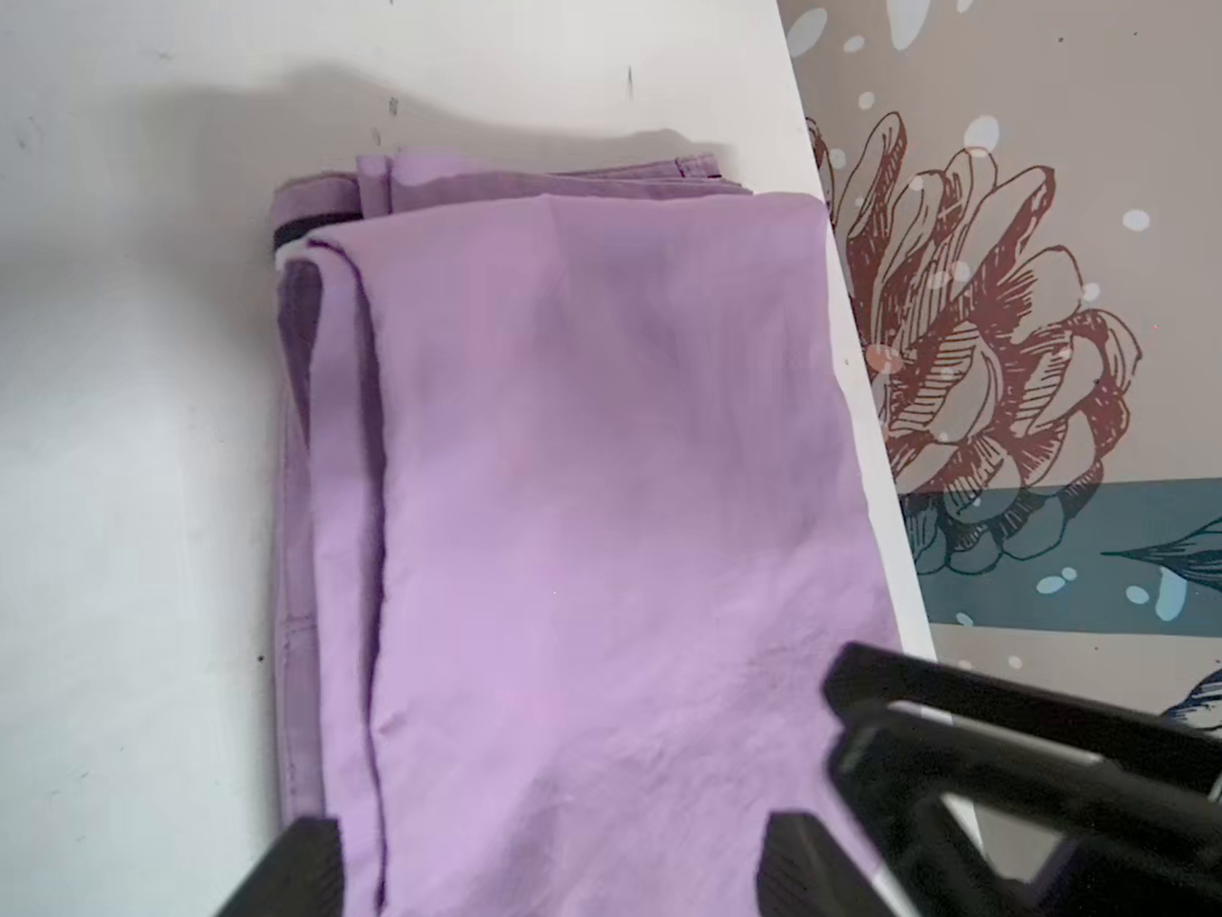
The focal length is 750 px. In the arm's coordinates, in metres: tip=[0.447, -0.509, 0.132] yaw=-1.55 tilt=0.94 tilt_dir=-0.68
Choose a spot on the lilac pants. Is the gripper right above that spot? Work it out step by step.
Lilac pants: at (575, 506)
Going straight down, the gripper lands at: (240, 722)
Gap right in the picture ≈ 0.073 m
Gap up in the picture ≈ 0.049 m
Picture right, in the arm's axes = (cos(yaw), sin(yaw)) = (cos(-1.55), sin(-1.55)) = (0.021, -1.000)
Picture up, in the arm's axes = (-sin(yaw), cos(yaw)) = (1.000, 0.021)
Move = gap right × picture right + gap up × picture up = 0.073 × (0.021, -1.000) + 0.049 × (1.000, 0.021) = (0.051, -0.072) m
Target = tip + move = (0.447, -0.509) + (0.051, -0.072) = (0.498, -0.581) m
Distance to move = √(0.051² + (-0.072)²) = 0.088 m
Lined up (within 0.02 m)? 0.088 ≥ 0.02, so no
